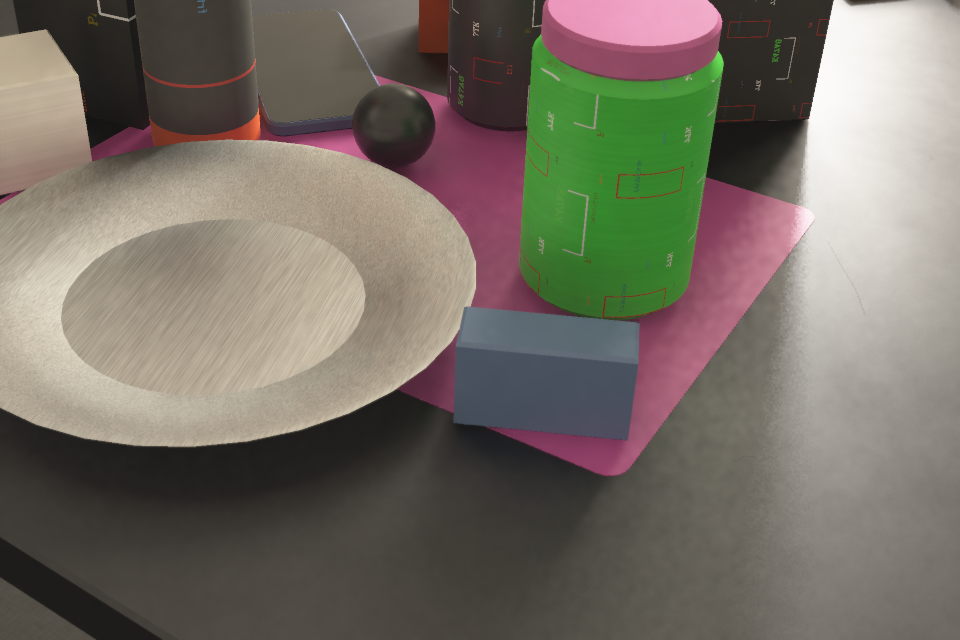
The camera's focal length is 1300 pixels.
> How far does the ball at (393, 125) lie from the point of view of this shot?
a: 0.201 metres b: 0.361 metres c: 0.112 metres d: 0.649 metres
d
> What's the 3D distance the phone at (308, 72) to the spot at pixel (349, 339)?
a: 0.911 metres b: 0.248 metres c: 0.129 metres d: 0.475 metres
b
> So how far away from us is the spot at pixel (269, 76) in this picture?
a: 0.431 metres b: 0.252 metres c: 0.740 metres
c
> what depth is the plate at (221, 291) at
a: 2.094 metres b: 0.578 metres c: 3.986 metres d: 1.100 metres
b
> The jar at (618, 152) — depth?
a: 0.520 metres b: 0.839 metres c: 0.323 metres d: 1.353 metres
a
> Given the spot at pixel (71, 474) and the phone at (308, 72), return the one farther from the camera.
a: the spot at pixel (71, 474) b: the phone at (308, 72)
b
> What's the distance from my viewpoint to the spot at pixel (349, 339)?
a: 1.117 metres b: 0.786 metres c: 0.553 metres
c
